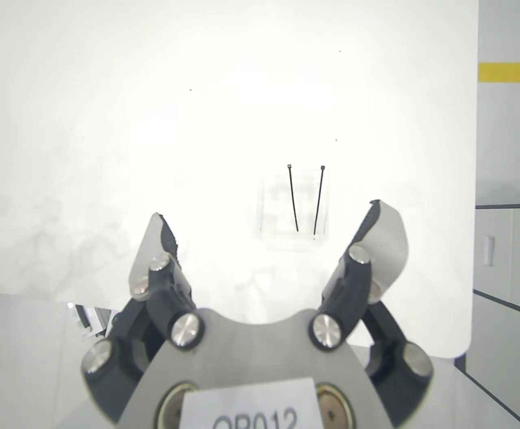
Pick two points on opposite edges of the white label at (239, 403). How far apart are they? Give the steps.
True size ≈ 3.4 cm
Opposite edges: (183, 403), (317, 403)
Apparent size = 317 - 183 = 134 px
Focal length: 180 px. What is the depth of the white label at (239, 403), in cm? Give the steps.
Depth = focal length × true size / apparent size = 180 × 3.4 / 134 = 4.6 cm
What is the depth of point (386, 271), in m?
0.079
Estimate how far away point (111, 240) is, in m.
0.292
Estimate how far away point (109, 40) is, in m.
0.295
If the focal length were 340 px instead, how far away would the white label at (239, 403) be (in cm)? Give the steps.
Depth = focal length × true size / apparent size = 340 × 3.4 / 134 = 8.6 cm
